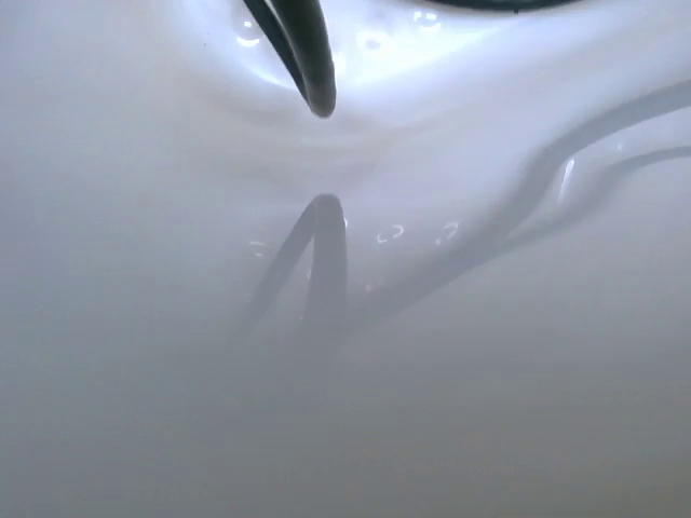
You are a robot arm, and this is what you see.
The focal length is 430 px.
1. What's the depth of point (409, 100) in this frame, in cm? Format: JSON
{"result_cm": 13.8}
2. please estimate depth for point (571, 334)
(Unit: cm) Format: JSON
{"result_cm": 16.0}
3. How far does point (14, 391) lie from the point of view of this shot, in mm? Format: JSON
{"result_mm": 158}
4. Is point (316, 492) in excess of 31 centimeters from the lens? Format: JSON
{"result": false}
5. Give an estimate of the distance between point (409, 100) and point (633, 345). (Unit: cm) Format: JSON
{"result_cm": 12.5}
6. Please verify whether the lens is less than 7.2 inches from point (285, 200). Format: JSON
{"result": true}
